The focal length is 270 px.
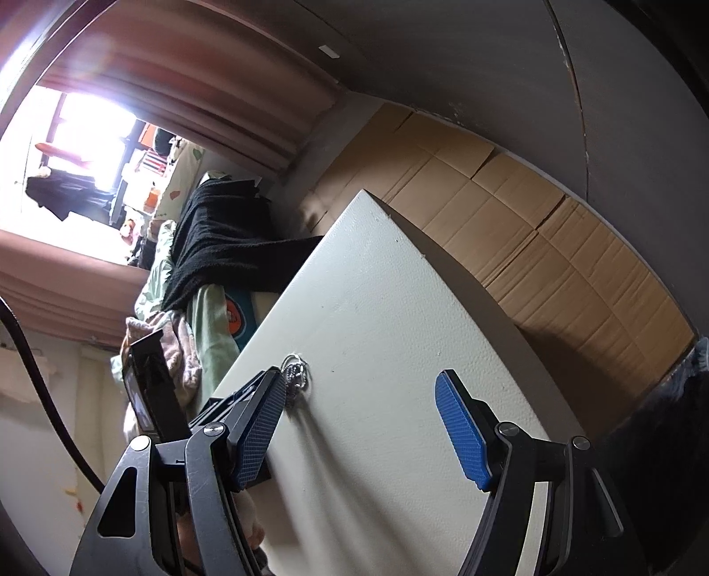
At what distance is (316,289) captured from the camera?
0.896 feet

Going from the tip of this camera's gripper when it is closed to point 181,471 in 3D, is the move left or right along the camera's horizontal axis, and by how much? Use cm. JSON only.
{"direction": "left", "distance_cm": 5.7}

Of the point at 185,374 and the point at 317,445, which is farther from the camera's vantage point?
the point at 185,374

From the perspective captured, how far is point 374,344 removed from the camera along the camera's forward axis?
8.17 inches

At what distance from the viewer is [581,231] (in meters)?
0.43

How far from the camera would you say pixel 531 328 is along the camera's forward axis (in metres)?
0.48

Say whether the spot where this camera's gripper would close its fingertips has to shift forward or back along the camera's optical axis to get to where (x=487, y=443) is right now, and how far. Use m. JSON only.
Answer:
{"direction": "back", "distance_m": 0.060}

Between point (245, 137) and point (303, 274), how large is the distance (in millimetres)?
1274

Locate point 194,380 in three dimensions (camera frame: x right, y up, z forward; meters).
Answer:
(-0.352, -0.163, 0.496)

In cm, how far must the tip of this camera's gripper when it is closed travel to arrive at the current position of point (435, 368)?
6.2

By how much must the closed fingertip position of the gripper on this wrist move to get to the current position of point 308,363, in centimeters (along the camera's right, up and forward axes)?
(-5.0, -2.0, 13.0)

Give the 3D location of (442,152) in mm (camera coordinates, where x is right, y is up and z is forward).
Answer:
(260, 474, 724)

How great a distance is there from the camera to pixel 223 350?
0.54m

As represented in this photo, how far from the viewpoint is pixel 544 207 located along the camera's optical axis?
19.48 inches

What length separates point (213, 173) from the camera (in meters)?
1.17

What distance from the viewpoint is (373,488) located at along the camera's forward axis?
17.7cm

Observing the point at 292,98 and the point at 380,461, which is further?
the point at 292,98

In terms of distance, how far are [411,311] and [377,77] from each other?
102.6 cm

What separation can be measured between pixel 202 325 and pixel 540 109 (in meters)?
0.85

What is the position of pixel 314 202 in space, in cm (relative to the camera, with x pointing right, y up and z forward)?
(-19.6, 45.6, 114.7)

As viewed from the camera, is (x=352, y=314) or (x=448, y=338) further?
(x=352, y=314)

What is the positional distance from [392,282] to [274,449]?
232 mm

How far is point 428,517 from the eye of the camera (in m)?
0.14

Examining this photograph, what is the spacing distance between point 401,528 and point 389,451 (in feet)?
0.22

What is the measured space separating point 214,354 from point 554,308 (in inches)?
28.32

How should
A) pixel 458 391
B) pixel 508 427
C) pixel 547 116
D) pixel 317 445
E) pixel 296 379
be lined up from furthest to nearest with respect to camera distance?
pixel 547 116
pixel 296 379
pixel 317 445
pixel 458 391
pixel 508 427

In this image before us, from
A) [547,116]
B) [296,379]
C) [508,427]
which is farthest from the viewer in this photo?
[547,116]
